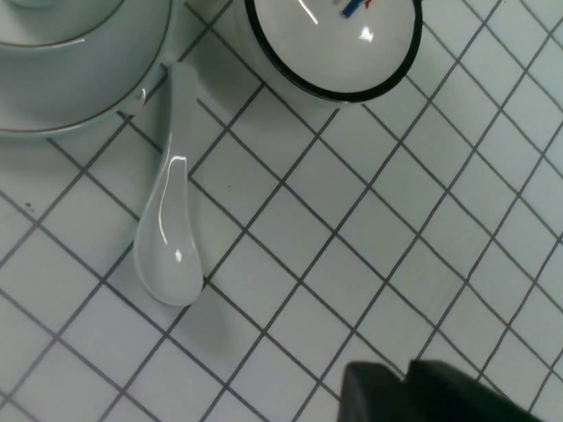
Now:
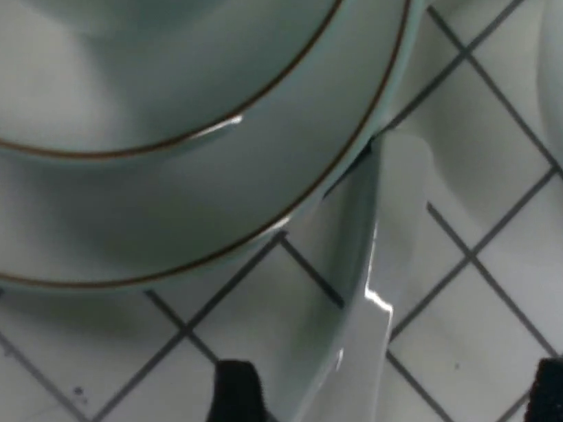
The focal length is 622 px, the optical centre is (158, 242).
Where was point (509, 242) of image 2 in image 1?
[245, 121]
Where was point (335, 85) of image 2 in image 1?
[143, 38]
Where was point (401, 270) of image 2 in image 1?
[192, 134]
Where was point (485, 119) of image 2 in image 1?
[223, 58]
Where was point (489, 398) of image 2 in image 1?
[249, 203]
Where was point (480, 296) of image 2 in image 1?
[235, 149]
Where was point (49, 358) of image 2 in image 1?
[9, 187]
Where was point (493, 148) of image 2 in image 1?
[229, 73]
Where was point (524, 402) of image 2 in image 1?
[268, 205]
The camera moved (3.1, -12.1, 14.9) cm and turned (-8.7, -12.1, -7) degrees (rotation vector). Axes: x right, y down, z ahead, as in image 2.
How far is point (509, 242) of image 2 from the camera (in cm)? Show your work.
In image 1: (245, 121)
Lens distortion: small
Without the rotation = (245, 121) rotated by (8.7, 12.1, 7) degrees = (414, 30)
Parallax in y = 30 - 242 = -212 px
Pixels from centre = 30 - 242 = -212 px
Depth = (focal length * move down - pixels from centre * move ahead) / parallax = (622 * (-12.1) - (-212) * 14.9) / (-212) = (-7526.2 - (-3158.8)) / (-212) = -4367.4 / (-212) = 20.6 cm
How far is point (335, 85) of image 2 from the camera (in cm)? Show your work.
In image 1: (143, 38)
Lens distortion: small
Without the rotation = (143, 38) rotated by (8.7, 12.1, 7) degrees = (313, -71)
Parallax in y = -71 - 85 = -156 px
Pixels from centre = -71 - 242 = -313 px
Depth = (focal length * move down - pixels from centre * move ahead) / parallax = (622 * (-12.1) - (-313) * 14.9) / (-156) = (-7526.2 - (-4663.7)) / (-156) = -2862.5 / (-156) = 18.3 cm
